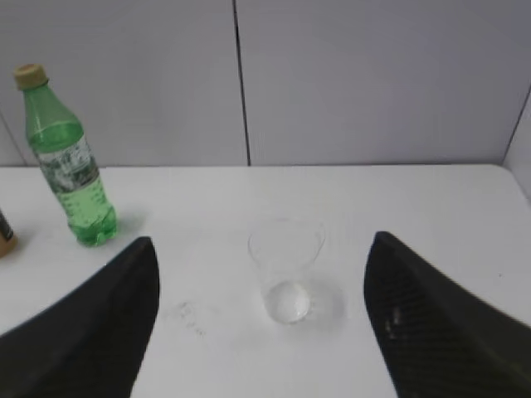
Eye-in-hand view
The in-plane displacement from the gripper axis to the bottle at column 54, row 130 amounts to 225 millimetres to the left and 61 millimetres down.
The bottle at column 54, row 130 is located 416 millimetres from the end effector's fingertips.
